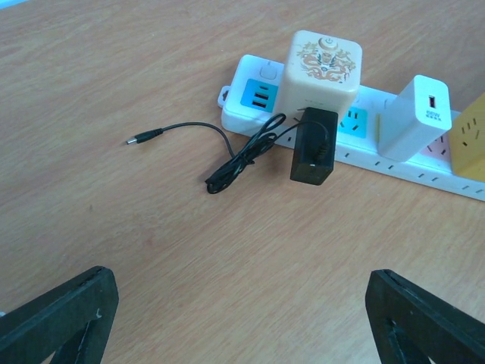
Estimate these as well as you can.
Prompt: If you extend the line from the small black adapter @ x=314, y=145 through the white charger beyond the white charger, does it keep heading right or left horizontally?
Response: right

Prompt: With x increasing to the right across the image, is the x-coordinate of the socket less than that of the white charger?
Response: yes

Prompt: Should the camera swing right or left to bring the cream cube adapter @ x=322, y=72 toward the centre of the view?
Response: right

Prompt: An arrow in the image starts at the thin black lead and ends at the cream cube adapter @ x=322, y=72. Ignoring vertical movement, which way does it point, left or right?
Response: right

